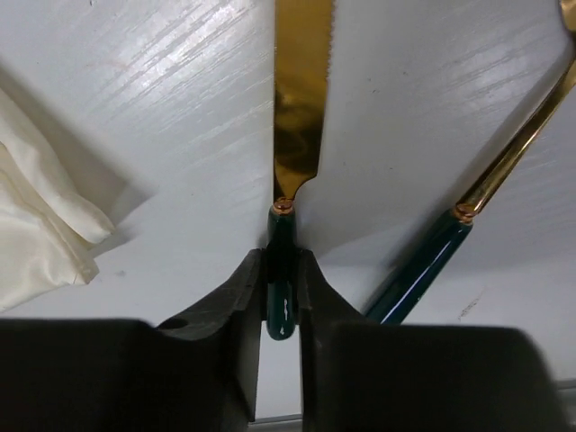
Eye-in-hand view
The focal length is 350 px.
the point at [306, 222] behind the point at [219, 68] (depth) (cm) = 3.3
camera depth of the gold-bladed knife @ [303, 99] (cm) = 10.7
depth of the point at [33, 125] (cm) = 12.3
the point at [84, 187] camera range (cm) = 14.2
